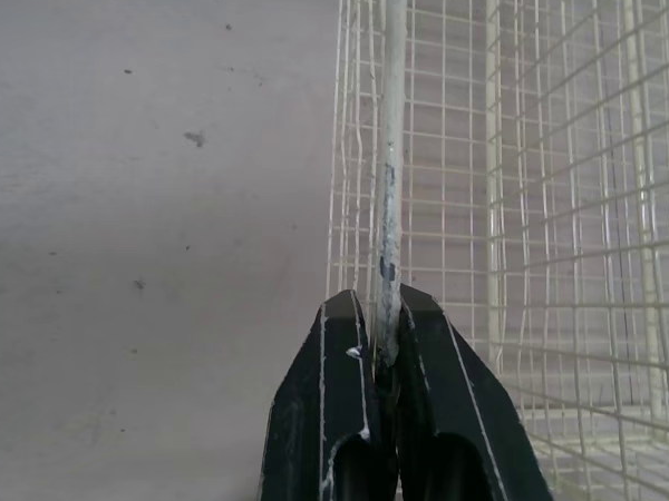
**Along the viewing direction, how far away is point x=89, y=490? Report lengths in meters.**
0.155 meters

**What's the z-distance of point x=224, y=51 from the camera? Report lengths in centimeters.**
18.5 centimeters

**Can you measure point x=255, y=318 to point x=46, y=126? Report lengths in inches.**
4.3 inches

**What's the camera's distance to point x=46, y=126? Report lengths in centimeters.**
16.7 centimeters

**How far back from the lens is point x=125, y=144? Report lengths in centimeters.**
17.2 centimeters

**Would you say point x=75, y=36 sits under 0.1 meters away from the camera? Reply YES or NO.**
NO

